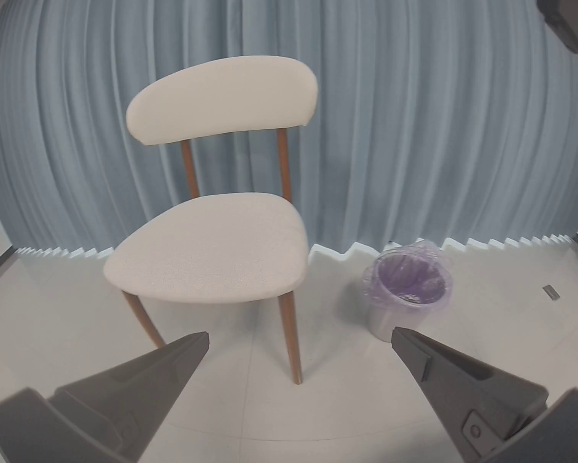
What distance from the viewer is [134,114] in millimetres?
379

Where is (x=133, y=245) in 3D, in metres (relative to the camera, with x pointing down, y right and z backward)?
(0.029, -0.334, -0.357)

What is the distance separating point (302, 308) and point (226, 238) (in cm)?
48.5

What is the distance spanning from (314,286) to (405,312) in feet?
1.343

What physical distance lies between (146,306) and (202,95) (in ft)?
2.711

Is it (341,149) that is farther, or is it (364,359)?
(341,149)

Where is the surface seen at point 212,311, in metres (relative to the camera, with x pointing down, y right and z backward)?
(0.313, -0.305, -0.722)

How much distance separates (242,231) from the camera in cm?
41.0

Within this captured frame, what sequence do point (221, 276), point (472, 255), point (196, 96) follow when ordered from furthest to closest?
point (472, 255) → point (196, 96) → point (221, 276)

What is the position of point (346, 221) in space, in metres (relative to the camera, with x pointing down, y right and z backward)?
(-0.046, 0.265, -0.881)

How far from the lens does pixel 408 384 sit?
0.436 m

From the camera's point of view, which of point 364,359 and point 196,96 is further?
point 364,359

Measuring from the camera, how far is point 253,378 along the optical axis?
1.714ft

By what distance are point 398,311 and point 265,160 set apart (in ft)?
2.232

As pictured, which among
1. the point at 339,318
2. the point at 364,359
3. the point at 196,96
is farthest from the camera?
the point at 339,318

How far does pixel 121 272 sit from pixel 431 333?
91.9 cm

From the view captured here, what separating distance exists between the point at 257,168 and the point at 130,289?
0.586 metres

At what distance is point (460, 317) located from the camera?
575mm

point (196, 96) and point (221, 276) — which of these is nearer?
point (221, 276)

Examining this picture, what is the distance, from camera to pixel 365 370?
19.97 inches

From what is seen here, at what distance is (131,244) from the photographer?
358 mm

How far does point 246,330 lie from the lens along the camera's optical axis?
0.663 m

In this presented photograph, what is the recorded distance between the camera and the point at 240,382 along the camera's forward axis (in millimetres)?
515
